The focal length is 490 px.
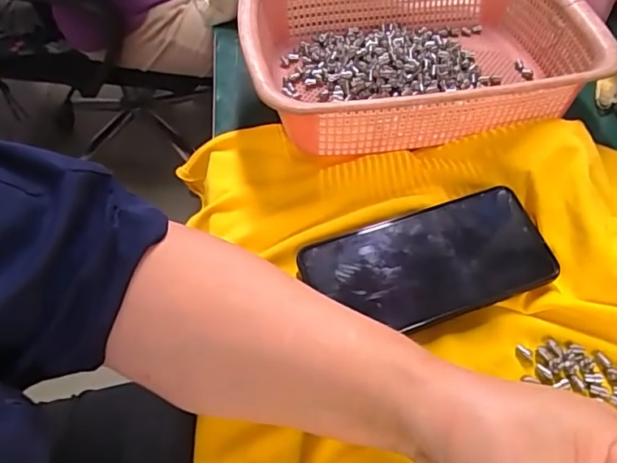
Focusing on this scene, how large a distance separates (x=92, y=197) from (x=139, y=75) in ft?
2.952

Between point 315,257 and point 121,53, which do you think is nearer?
point 315,257

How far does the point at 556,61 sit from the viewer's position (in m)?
0.431

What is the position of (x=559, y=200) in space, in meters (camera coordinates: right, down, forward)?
(0.177, -0.022, 0.330)

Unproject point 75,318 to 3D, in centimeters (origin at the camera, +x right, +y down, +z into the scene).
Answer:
(-11.2, 4.2, 25.4)

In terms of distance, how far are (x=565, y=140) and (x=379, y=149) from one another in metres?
0.139

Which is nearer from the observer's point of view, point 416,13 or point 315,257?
point 315,257

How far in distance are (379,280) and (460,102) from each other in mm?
147

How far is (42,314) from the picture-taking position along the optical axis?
240mm

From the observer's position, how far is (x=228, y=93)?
47.2 centimetres

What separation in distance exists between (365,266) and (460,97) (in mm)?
139

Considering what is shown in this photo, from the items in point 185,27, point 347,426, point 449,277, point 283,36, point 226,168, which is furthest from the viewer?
point 185,27

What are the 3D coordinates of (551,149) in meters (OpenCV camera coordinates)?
(0.177, -0.060, 0.339)

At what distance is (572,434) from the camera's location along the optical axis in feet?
0.599

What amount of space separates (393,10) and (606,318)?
362 millimetres

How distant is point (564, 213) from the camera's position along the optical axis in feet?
1.070

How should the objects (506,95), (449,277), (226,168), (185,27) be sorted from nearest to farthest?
(449,277) < (506,95) < (226,168) < (185,27)

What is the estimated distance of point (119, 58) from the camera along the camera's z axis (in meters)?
1.034

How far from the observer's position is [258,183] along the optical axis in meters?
0.390

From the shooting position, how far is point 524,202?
348 mm

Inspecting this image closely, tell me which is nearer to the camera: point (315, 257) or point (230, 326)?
point (230, 326)

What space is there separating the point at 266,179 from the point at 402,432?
0.229 metres

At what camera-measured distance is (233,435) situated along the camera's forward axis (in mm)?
278
